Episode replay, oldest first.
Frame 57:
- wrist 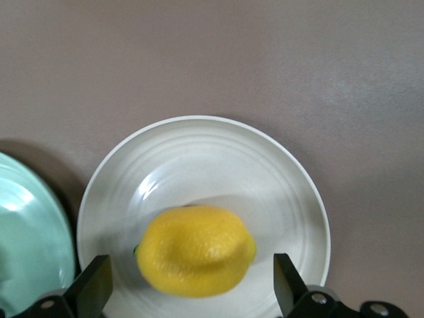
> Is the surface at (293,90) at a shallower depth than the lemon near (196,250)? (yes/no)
no
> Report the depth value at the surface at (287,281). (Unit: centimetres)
About 12.1 centimetres from the camera.
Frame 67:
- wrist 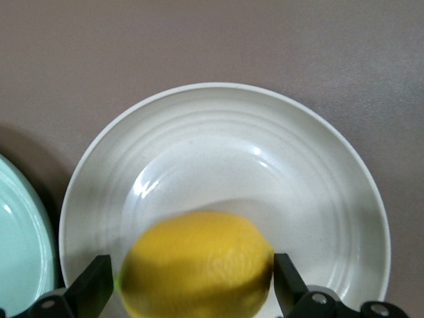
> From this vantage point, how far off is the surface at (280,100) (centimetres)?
Maybe 15.3 centimetres.
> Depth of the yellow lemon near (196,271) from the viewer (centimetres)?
That's 13.1 centimetres.
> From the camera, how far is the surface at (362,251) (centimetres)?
I'd say 15.9 centimetres.
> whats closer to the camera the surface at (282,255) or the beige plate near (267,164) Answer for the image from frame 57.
Pretty sure it's the surface at (282,255).
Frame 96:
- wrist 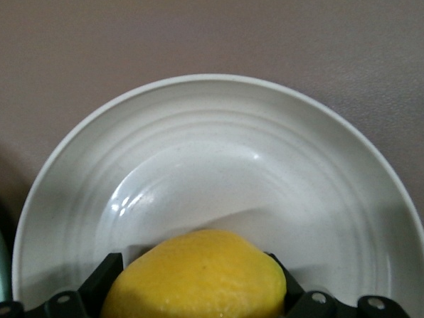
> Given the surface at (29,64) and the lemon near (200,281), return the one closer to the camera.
The lemon near (200,281).
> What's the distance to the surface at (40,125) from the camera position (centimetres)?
I'd estimate 16.3 centimetres.
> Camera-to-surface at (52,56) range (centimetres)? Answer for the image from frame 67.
Looks like 19.5 centimetres.
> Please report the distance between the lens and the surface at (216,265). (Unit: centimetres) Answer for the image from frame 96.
It's 10.9 centimetres away.
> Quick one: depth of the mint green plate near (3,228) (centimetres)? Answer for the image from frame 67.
19.6 centimetres, roughly.
